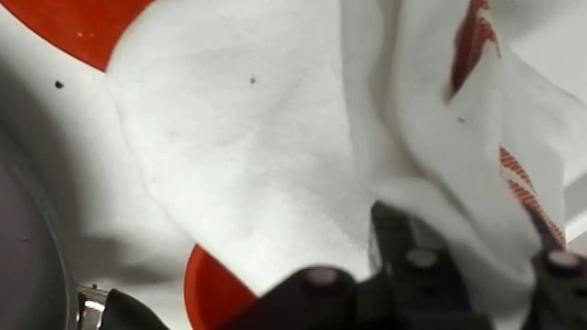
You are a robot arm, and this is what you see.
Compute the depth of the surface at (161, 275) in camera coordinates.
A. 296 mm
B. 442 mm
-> B. 442 mm
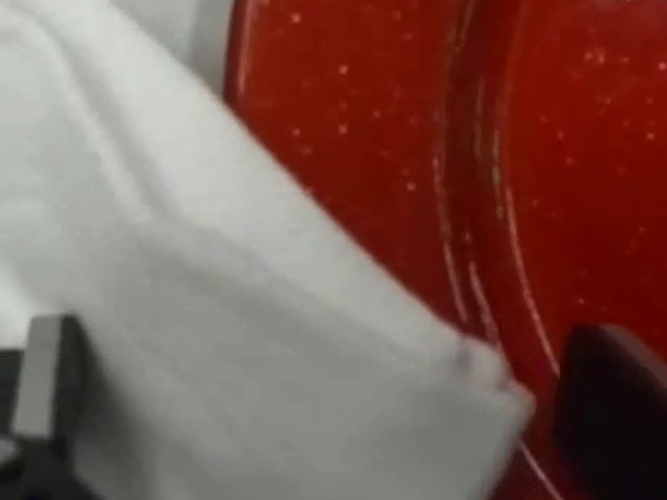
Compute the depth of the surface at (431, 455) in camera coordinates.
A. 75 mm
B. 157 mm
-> B. 157 mm
